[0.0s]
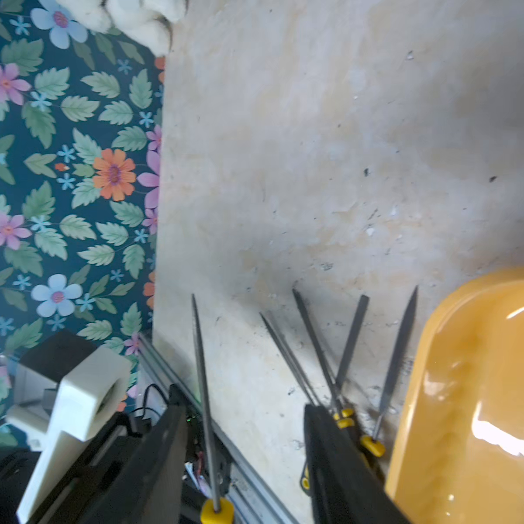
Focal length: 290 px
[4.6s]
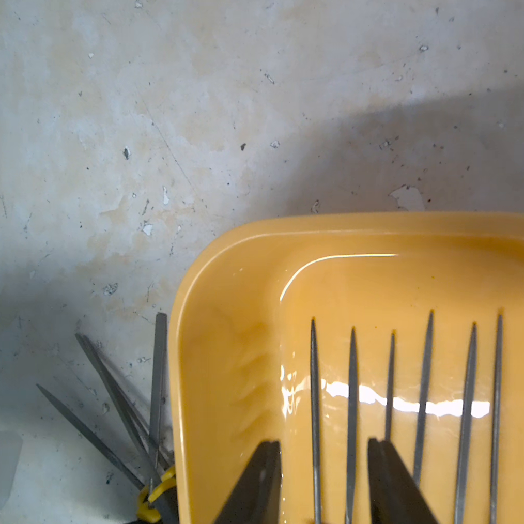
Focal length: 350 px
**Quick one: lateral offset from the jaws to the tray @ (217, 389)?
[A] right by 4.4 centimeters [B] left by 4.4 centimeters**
B

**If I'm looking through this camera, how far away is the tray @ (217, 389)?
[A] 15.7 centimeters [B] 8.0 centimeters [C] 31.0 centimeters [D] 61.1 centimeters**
A

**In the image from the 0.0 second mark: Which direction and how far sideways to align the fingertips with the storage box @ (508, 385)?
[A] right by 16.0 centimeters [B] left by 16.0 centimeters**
A

